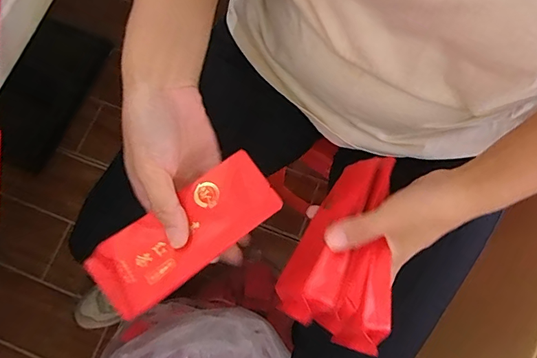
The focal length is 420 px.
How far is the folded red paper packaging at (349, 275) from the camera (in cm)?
34.0
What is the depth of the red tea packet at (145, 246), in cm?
31.0
